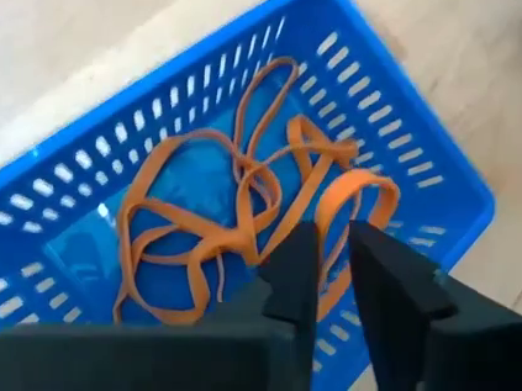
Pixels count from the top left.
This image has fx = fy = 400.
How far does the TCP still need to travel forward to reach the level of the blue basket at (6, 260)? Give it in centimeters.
About 0.8 cm.

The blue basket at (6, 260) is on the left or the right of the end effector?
Left!

